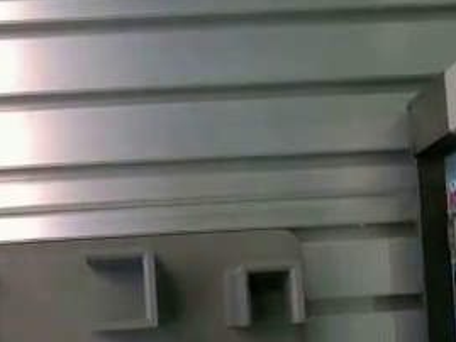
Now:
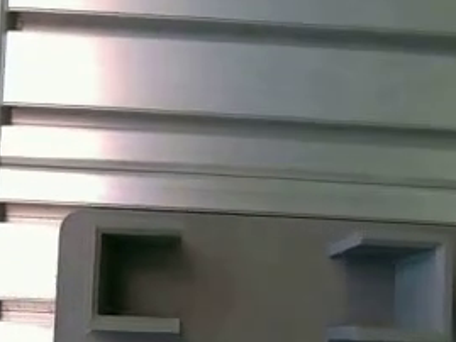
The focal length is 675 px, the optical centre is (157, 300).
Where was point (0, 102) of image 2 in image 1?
out of view
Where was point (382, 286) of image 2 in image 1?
[134, 287]
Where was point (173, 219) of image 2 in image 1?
out of view
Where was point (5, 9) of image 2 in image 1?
out of view
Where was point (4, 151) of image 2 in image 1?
out of view
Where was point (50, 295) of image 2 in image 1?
out of view
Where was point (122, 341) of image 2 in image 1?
out of view
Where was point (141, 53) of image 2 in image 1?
out of view
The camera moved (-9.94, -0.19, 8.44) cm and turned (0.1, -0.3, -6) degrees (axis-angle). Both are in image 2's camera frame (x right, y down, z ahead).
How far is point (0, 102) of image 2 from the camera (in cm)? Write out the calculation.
Match in image 1: out of view, so can't triangulate
Estimated depth: about 27.6 cm
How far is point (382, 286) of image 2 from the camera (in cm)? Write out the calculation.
Match in image 1: (134, 287)
Lens distortion: small
Without the rotation = (134, 287) rotated by (-0.1, 0.3, 6) degrees = (139, 286)
Parallax in x = 139 - 382 = -243 px
Pixels from centre = 139 - 157 = -18 px
Depth = (focal length * move right - pixels from centre * move ahead) / parallax = (675 * (-9.94) - (-18) * 8.44) / (-243) = (-6709.5 - (-151.92)) / (-243) = -6557.58 / (-243) = 27.0 cm
